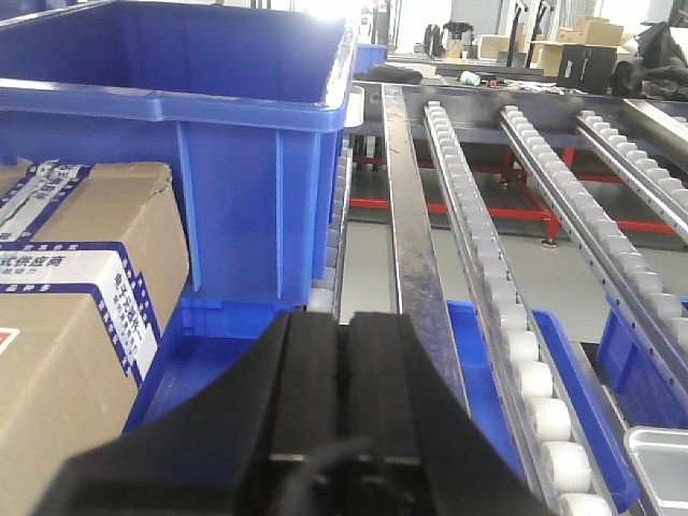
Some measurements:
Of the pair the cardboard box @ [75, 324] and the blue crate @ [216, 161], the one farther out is the blue crate.
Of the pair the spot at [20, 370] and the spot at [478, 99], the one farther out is the spot at [478, 99].
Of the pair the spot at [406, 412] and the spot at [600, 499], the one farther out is the spot at [600, 499].
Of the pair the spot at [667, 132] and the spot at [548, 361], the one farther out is the spot at [667, 132].
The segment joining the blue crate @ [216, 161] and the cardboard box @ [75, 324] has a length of 131 mm.
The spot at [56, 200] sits 321 mm from the camera.
